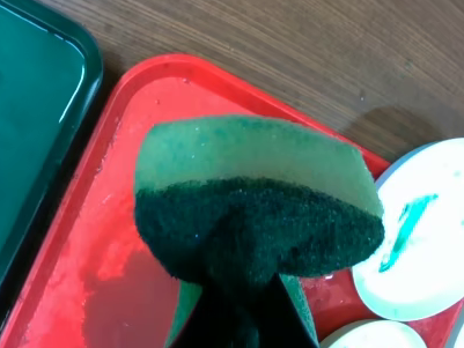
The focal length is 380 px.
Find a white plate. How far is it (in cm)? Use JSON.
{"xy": [448, 185], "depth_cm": 35.1}
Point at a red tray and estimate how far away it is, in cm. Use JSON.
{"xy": [93, 311], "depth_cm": 26.3}
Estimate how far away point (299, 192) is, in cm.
7.4
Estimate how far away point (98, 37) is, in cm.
23.9
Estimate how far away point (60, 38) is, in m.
0.227
